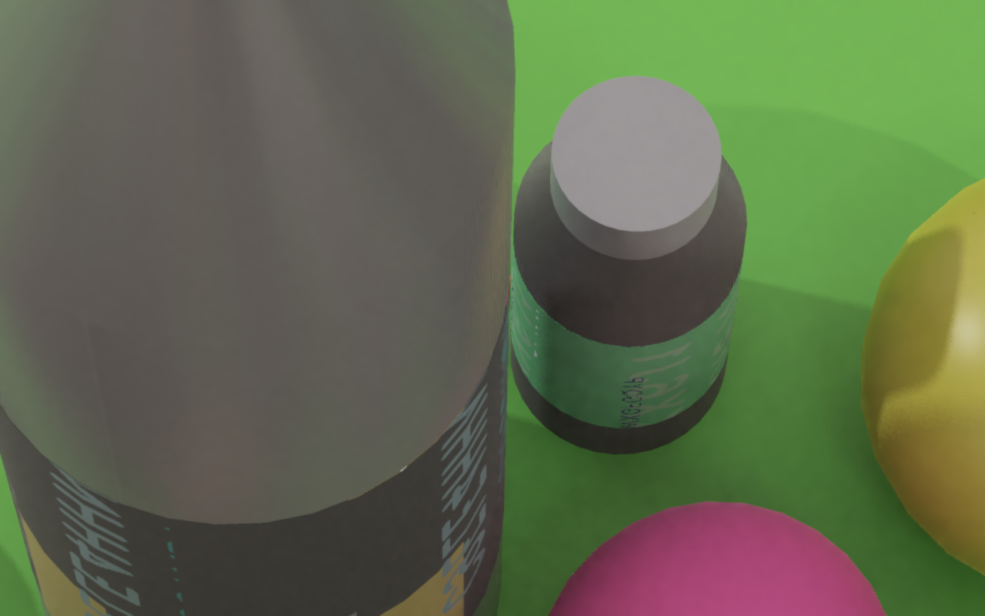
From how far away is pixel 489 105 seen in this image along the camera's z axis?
644 millimetres

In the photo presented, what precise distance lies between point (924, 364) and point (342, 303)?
8.15 inches

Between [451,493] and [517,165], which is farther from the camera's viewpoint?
[517,165]

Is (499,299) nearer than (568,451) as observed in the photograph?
Yes

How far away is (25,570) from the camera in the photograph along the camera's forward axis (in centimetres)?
86.7

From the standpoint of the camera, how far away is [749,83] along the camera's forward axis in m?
0.907

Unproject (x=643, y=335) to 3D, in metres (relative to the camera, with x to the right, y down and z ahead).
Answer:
(0.027, 0.005, 0.819)

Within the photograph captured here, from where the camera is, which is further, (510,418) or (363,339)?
(510,418)

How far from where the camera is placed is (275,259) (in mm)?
627

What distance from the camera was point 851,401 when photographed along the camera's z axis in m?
0.882

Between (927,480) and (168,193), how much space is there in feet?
0.800

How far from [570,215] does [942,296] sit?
0.237 feet

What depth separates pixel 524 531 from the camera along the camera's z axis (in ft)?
2.858

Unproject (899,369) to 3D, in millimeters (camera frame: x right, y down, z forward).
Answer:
(74, 11, 823)

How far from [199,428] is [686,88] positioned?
260mm

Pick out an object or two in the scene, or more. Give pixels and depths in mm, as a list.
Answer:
- bottle (626,269): 805 mm

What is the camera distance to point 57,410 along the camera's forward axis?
682 mm

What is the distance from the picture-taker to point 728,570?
800mm
